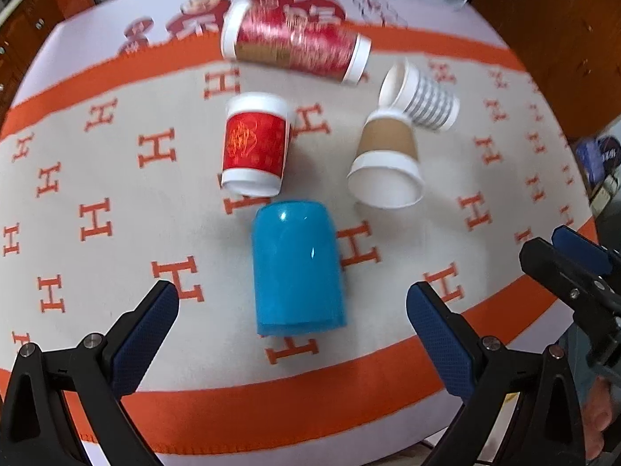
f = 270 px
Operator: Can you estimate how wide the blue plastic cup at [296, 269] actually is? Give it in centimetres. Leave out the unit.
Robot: 7
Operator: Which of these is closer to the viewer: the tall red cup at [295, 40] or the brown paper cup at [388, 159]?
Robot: brown paper cup
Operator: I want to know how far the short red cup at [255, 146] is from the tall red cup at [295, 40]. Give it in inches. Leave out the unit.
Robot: 6
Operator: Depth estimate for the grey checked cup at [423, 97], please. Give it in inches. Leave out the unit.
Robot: 11
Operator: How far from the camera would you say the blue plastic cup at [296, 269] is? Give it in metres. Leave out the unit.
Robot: 0.20
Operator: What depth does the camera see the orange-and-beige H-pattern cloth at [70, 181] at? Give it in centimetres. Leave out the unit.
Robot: 26
